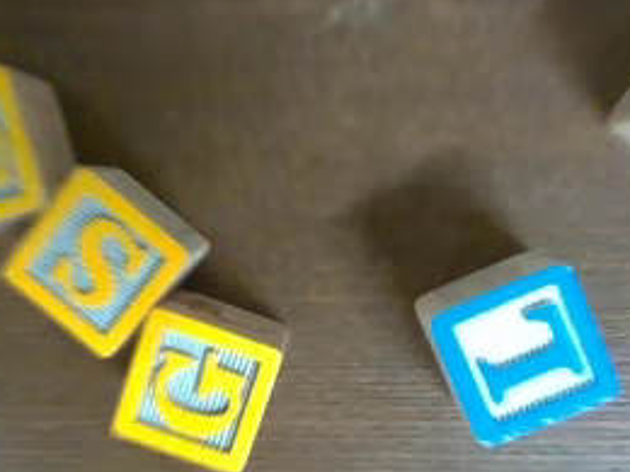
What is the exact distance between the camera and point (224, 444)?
0.542 feet

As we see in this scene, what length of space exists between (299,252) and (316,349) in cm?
2.4

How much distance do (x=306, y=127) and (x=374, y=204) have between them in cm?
2.5

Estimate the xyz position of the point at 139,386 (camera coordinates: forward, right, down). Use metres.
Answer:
(0.166, -0.038, 0.033)

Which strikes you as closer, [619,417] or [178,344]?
[178,344]

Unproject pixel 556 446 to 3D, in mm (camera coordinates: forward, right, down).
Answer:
(196, 59, 52)

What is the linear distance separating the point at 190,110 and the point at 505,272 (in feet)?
0.271

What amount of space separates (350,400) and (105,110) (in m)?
0.094

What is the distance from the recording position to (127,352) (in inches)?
7.67

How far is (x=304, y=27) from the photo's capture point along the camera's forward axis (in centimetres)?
19.1

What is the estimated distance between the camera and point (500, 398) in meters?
0.164

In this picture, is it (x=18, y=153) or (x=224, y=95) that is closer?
(x=18, y=153)

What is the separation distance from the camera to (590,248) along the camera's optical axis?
0.193 m

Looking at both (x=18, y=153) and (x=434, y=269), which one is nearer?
(x=18, y=153)

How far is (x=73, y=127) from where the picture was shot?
0.630 feet

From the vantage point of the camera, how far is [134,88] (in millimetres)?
192

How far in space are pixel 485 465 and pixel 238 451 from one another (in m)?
0.067

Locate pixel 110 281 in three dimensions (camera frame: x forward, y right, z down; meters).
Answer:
(0.164, -0.044, 0.010)

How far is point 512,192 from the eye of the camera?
0.193m

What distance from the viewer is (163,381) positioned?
0.165m
